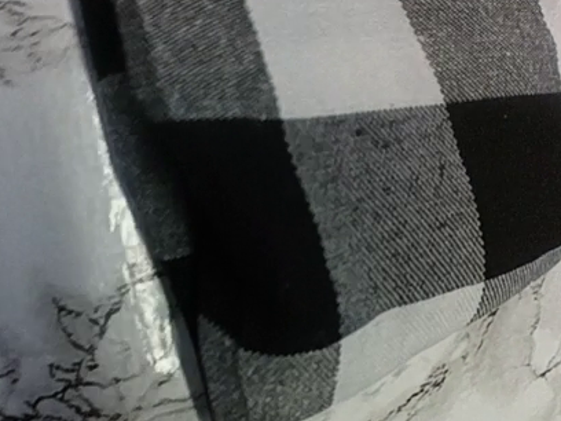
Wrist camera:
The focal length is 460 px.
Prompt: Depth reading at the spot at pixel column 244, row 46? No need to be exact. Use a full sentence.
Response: The camera sees the spot at pixel column 244, row 46 at a depth of 0.07 meters.

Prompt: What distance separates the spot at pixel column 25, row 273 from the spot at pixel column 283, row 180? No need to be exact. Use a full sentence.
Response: The spot at pixel column 25, row 273 and the spot at pixel column 283, row 180 are 0.05 meters apart.

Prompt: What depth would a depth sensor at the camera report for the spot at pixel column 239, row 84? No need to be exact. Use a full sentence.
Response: The depth of the spot at pixel column 239, row 84 is 0.07 meters.

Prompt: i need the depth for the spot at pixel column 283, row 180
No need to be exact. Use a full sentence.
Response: The depth of the spot at pixel column 283, row 180 is 0.07 meters.

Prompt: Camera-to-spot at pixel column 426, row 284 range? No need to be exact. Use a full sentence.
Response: The spot at pixel column 426, row 284 has a depth from the camera of 0.09 meters.

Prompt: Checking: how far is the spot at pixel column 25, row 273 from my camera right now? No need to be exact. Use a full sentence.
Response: Measured from the camera, the spot at pixel column 25, row 273 is 0.08 meters away.

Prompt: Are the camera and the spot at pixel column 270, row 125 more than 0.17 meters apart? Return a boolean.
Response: false

